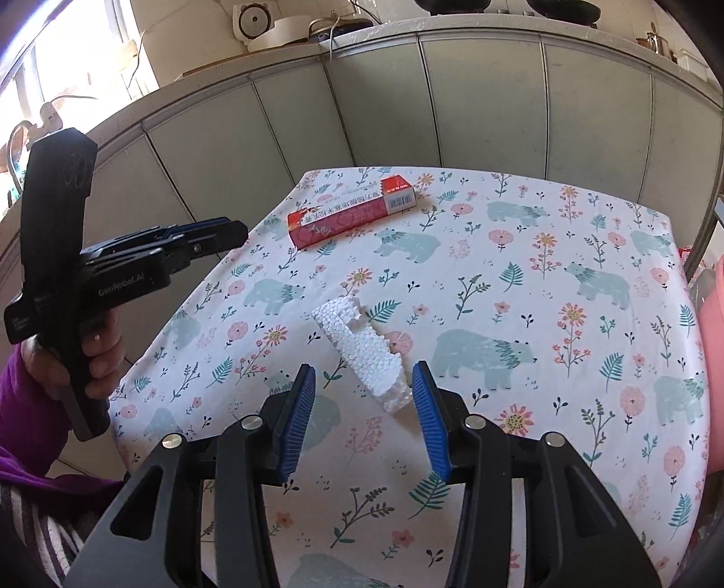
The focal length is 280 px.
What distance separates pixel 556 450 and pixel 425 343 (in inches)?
4.86

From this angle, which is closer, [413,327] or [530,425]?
[530,425]

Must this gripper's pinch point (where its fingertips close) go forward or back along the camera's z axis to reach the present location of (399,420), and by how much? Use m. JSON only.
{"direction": "forward", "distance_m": 0.019}

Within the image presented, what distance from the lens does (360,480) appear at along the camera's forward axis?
0.128m

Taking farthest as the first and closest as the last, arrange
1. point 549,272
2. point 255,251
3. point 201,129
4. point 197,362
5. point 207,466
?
point 201,129 > point 255,251 > point 197,362 > point 549,272 > point 207,466

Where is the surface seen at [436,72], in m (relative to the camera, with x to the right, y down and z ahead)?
(0.239, -0.735, 0.657)

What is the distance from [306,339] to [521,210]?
24.0 centimetres

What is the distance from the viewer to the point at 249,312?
240 millimetres

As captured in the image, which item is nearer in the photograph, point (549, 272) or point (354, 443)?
point (354, 443)

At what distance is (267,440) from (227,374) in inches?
5.88

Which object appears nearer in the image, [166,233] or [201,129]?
[166,233]

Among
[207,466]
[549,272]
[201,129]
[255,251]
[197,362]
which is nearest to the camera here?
[207,466]

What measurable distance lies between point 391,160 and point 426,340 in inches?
40.24

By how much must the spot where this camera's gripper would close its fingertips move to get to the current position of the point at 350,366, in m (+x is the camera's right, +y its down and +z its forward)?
(-0.009, 0.006, 0.041)

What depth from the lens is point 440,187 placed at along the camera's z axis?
0.976 ft

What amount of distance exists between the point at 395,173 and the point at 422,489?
0.338 metres

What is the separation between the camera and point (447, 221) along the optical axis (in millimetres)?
257

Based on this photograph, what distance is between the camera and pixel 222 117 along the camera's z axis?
547mm

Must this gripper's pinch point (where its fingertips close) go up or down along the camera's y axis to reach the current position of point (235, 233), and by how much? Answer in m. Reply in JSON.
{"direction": "up", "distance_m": 0.077}

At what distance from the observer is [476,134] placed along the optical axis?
2.540 ft

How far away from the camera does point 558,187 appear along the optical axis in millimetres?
237

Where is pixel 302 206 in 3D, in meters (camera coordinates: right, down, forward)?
(-0.082, -0.124, 0.355)

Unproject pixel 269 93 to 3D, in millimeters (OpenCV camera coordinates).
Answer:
(-282, -621, 642)

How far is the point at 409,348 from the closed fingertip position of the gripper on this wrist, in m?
0.059

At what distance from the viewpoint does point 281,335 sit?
0.700ft

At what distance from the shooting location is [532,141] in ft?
2.254

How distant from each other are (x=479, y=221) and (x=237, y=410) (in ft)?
0.868
